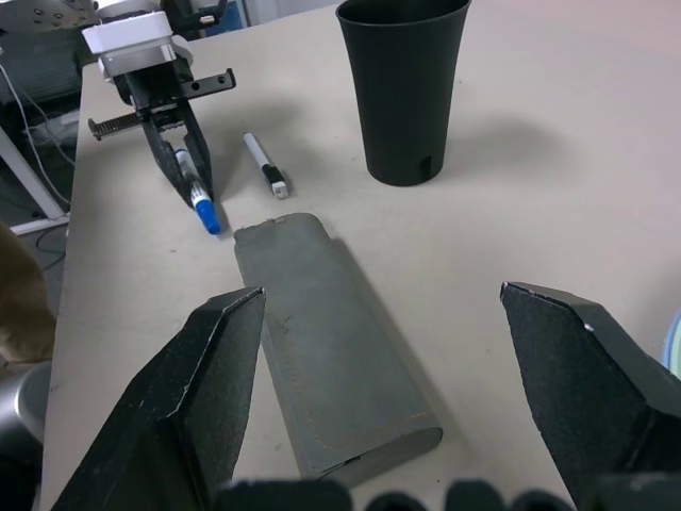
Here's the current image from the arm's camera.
<question>Depth to the spot at pixel (146, 106), please. Round it. Don't use digits.</question>
<answer>Thirty centimetres.</answer>
<question>Using depth, how far is the spot at pixel (203, 326) from the spot at pixel (146, 106)? Round it. Don't use digits.</question>
<answer>Twenty-eight centimetres.</answer>
<question>Work out how far the spot at pixel (217, 428) is from the camera's viewpoint. Round it. Don't use digits.</question>
<answer>Seven centimetres.</answer>
<question>Quick one: how much further out is the spot at pixel (288, 319) than the spot at pixel (203, 326)? Round it. Don't use digits.</question>
<answer>Thirteen centimetres.</answer>
<question>From where the camera stands, is the spot at pixel (315, 252) or the spot at pixel (419, 232) closer?</question>
<answer>The spot at pixel (315, 252).</answer>
<question>I'd like the distance from the camera to the spot at pixel (254, 332). Round it. Don't use digits.</question>
<answer>Ten centimetres.</answer>
<question>Find the real distance, not the image one, between the spot at pixel (419, 232) and the spot at pixel (217, 428). Round it. Don't use digits.</question>
<answer>Twenty-two centimetres.</answer>
